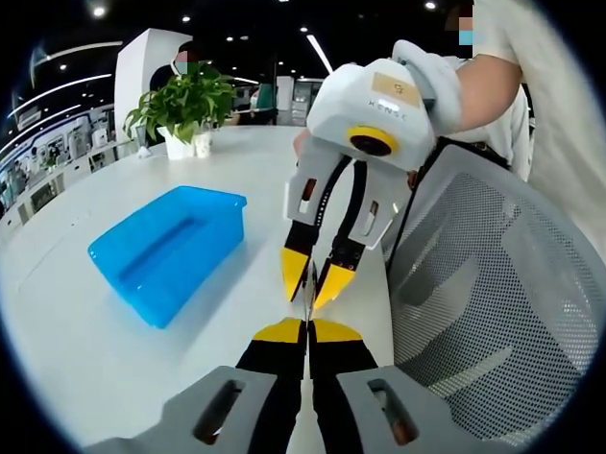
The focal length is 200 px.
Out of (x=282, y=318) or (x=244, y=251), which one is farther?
(x=244, y=251)

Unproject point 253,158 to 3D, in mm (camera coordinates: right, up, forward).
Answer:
(-147, 201, 564)

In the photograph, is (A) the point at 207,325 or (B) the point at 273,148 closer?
(A) the point at 207,325

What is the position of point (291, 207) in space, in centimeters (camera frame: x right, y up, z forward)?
(-0.8, 1.4, 14.6)

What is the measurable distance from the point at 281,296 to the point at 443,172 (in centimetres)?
29.9

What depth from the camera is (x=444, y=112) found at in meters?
0.08

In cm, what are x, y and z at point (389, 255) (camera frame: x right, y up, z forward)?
(15.3, -5.1, 33.5)

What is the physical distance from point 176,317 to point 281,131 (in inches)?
50.91

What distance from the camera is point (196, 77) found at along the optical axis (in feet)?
1.49

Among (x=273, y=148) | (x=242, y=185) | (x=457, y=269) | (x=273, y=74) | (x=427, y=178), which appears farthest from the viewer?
(x=273, y=74)

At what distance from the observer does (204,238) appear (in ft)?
0.56

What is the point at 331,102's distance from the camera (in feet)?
0.27

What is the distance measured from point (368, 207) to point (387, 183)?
0.075ft

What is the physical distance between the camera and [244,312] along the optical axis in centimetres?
15.7

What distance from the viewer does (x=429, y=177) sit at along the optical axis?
0.28 metres

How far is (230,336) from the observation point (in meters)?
0.14

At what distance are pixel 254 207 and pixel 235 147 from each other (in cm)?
53.3

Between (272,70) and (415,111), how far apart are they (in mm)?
1955

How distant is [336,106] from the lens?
81mm

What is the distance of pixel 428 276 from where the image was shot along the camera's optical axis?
0.23m

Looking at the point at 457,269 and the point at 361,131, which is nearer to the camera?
the point at 361,131

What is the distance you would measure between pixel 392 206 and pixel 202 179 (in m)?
0.41

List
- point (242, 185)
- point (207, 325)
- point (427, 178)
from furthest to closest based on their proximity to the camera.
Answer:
1. point (242, 185)
2. point (427, 178)
3. point (207, 325)
